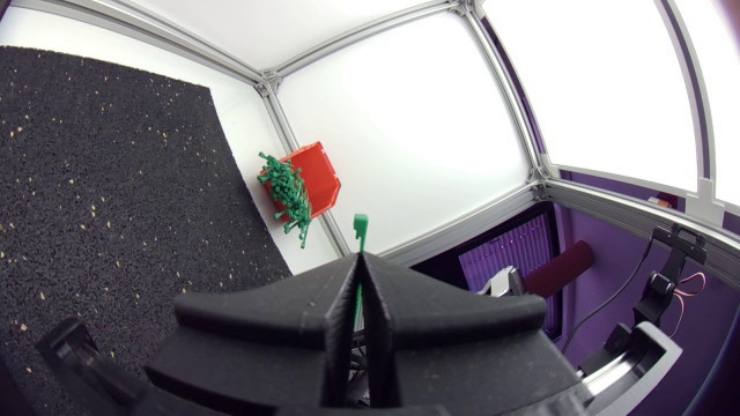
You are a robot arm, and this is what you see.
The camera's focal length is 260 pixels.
closest to lens, point 359,95 or point 568,250: Point 359,95.
point 562,324 camera distance: 2.471 meters.
more remote of point 579,198 and point 545,269: Point 545,269.
point 563,81 z-depth: 0.494 meters.
sensor-to-point 526,56 distance: 0.590 meters.
point 526,56 / point 545,269 distance: 2.314 meters.
point 562,324 to point 563,81 straight line: 3.746 meters.
